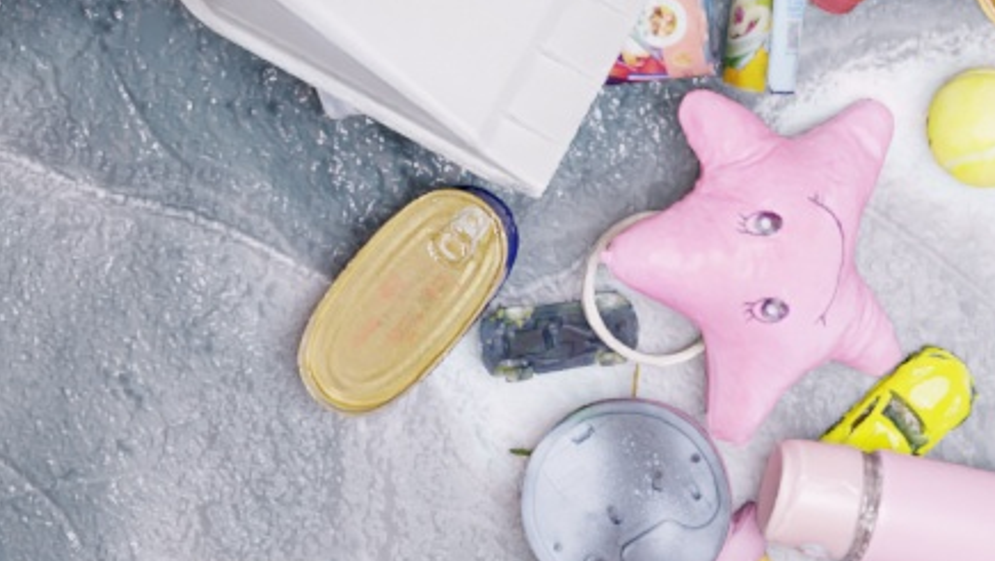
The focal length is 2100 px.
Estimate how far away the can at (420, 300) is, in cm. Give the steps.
Endpoints: (500, 199), (313, 397)
True span ≈ 15.3 cm
Span in pixels = √((500 − 313)² + (397 − 199)²) = 272 px
Depth = focal length × true span ÷ span in pixels = 2100 × 15.3 ÷ 272 = 118.1 cm
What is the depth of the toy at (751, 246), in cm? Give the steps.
Endpoints: (722, 93), (722, 443)
True span ≈ 18.9 cm
Span in pixels = 443 − 93 = 350 px
Depth = focal length × true span ÷ span in pixels = 2100 × 18.9 ÷ 350 = 113.4 cm
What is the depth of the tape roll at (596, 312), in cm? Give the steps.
Endpoints: (620, 219), (670, 366)
True span ≈ 8.7 cm
Span in pixels = √((670 − 620)² + (366 − 219)²) = 155 px
Depth = focal length × true span ÷ span in pixels = 2100 × 8.7 ÷ 155 = 117.9 cm
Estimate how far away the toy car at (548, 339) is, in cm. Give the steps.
Endpoints: (479, 348), (638, 322)
True span ≈ 9.1 cm
Span in pixels = √((638 − 479)² + (348 − 322)²) = 161 px
Depth = focal length × true span ÷ span in pixels = 2100 × 9.1 ÷ 161 = 118.7 cm
